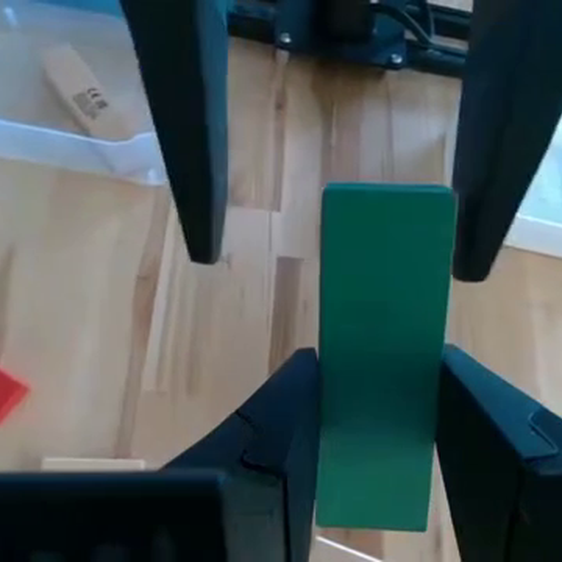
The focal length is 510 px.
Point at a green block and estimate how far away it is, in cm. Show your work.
Pixel: (386, 220)
Edges: (320, 355), (439, 358)
Span in pixels = √((439 − 320)² + (358 − 355)²) = 119 px
Real span ≈ 2.3 cm
Distance from the camera = focal length × real span ÷ span in pixels = 510 × 2.3 ÷ 119 = 9.9 cm
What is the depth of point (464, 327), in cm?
42.0
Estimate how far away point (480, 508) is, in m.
0.072
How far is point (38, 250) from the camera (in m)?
0.370
